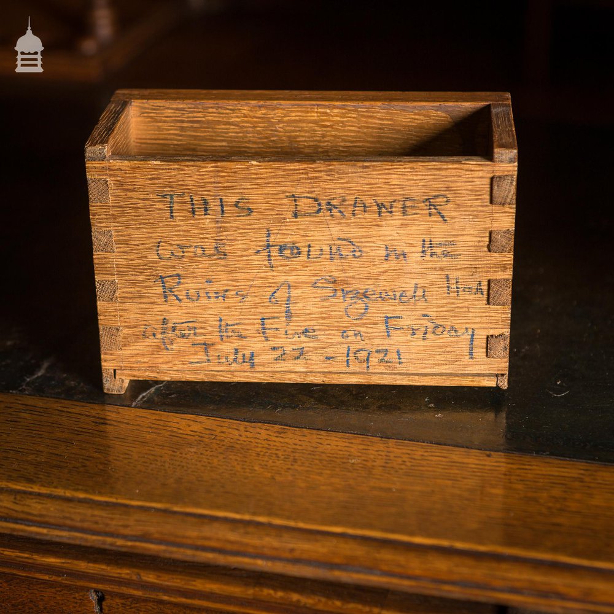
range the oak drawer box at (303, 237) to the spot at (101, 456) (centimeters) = 11.8
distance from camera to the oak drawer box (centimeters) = 63.4
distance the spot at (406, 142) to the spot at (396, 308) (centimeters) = 8.8
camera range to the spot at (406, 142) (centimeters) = 69.3
